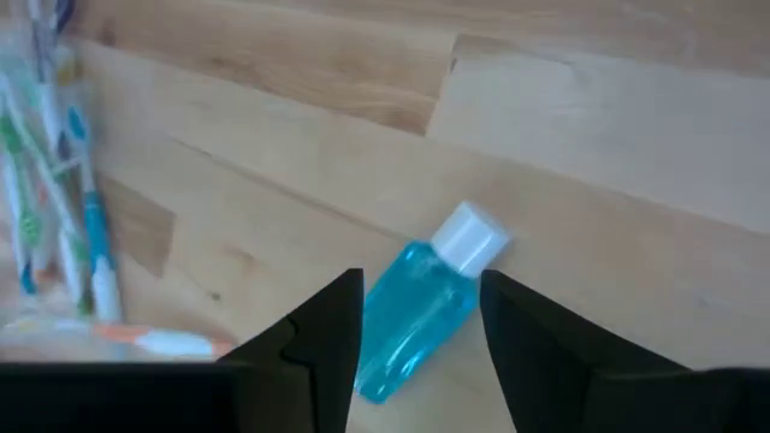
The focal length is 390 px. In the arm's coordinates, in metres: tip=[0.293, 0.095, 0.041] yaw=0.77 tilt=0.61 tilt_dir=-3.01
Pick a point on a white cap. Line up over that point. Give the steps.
White cap: at (469, 241)
Spot straight below the gripper: (463, 268)
Error right in the image ≈ 0.001 m
Error up in the image ≈ 0.010 m
Image right, in the arm's axes = (cos(yaw), sin(yaw)) = (cos(0.77), sin(0.77)) = (0.718, 0.696)
Image up, in the arm's axes = (-sin(yaw), cos(yaw)) = (-0.696, 0.718)
Move = error right × image right + error up × image up = 0.001 × (0.718, 0.696) + 0.010 × (-0.696, 0.718) = (-0.006, 0.008) m
Target = tip + move = (0.293, 0.095) + (-0.006, 0.008) = (0.287, 0.103) m
Length of the move = √((-0.006)² + 0.008²) = 0.010 m
Lined up before the move (within 0.02 m)? 0.010 < 0.02, so yes
